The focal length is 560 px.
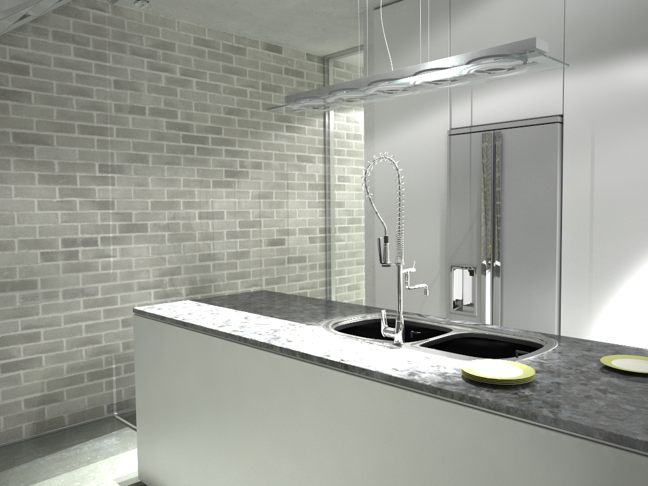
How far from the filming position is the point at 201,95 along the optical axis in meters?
4.56

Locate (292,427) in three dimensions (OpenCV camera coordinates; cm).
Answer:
(-12, 70, 213)

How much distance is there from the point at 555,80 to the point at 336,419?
2.40m

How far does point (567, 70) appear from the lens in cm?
319

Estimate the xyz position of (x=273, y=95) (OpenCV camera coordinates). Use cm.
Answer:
(-46, -134, 508)

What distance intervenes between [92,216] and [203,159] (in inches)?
40.2

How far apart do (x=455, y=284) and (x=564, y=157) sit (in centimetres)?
107

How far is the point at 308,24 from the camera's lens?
454cm

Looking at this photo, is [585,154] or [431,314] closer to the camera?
[585,154]

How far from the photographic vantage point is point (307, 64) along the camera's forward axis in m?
5.35

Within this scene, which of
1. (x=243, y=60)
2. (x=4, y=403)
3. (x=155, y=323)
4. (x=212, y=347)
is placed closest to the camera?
(x=212, y=347)

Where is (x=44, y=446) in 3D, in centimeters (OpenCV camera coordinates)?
(-180, 131, 361)

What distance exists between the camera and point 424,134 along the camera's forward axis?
12.8ft

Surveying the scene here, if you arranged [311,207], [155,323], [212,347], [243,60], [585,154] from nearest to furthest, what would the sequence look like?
[212,347] → [155,323] → [585,154] → [243,60] → [311,207]

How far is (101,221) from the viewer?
403 cm

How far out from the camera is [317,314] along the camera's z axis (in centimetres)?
279

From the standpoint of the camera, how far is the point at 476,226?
11.8 feet

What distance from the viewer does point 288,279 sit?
208 inches

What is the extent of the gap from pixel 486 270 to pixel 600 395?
2033mm

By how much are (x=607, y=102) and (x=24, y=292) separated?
12.2 feet

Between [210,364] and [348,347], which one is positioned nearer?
[348,347]

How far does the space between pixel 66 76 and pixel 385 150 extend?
2280mm

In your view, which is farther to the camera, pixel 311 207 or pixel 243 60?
pixel 311 207
